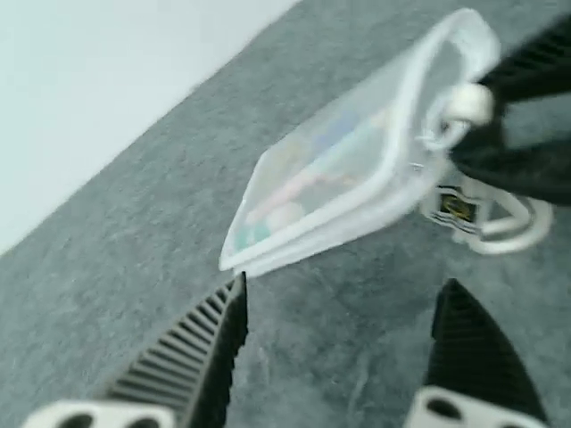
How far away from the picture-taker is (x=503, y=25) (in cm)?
39.2

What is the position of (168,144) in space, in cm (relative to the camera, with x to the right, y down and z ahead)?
(-14.1, -8.6, 48.1)

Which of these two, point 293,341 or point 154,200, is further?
point 154,200

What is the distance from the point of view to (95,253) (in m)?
0.425

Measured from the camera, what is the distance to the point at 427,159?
0.163 meters

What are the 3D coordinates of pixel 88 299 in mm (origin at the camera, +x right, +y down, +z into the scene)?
(-193, 81, 395)

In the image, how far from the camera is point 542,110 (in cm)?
32.5

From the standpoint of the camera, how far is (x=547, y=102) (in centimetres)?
32.7

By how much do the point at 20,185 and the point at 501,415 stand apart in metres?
0.545

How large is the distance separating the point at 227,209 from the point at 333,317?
0.157 metres

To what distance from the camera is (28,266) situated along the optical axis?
454mm

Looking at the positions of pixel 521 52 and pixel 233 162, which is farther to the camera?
pixel 233 162

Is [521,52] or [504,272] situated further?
[504,272]

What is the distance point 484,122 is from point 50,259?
459mm

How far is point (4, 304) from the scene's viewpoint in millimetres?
436

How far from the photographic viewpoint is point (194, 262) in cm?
37.1

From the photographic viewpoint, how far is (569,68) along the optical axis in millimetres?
118

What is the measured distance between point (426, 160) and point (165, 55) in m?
0.443

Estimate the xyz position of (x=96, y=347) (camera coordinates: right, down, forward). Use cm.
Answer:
(-16.9, 11.7, 36.1)

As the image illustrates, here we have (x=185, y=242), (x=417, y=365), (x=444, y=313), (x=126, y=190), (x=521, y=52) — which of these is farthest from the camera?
(x=126, y=190)

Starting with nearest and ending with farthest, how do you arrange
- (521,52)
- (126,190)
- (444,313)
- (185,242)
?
(444,313), (521,52), (185,242), (126,190)

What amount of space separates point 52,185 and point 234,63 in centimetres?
27.5

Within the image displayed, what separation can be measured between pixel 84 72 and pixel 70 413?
47.9 centimetres
